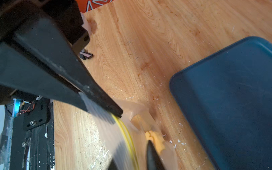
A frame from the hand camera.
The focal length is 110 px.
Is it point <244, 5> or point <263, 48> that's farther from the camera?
Point <244, 5> is the more distant one.
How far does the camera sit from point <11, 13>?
It's about 2.4 in away.
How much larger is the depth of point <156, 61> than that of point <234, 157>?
Looks like 4.1 in.
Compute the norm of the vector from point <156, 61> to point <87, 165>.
Close to 11.5 in.
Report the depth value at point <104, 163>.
Approximately 9.9 in.
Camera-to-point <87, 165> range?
The camera is 10.0 in from point <87, 165>.
